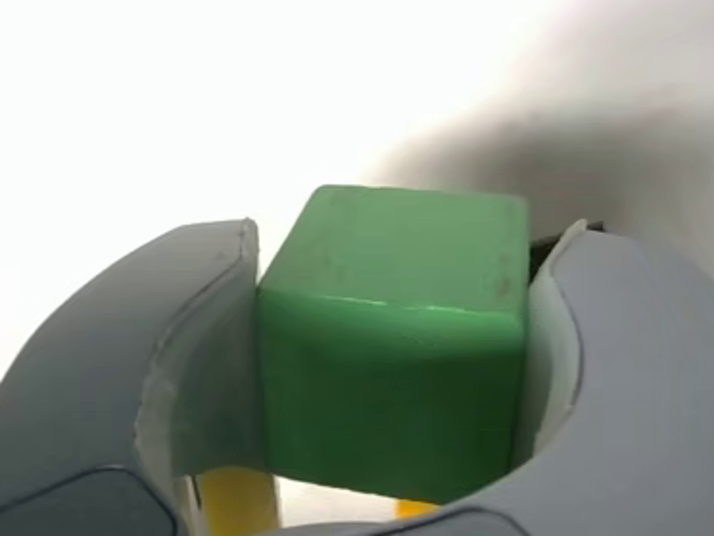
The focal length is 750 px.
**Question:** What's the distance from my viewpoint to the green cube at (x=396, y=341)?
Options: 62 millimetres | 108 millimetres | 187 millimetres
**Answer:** 108 millimetres

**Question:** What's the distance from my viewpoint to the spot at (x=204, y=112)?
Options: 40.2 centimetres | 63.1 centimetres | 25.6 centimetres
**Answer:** 25.6 centimetres

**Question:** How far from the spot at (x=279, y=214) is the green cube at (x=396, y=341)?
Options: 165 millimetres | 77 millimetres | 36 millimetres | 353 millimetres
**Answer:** 165 millimetres

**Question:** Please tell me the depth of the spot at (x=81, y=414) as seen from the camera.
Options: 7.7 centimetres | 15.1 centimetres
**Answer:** 7.7 centimetres

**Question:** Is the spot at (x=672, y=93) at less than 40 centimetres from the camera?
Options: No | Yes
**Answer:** Yes

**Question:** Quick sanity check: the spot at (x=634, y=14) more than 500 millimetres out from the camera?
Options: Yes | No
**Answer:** No

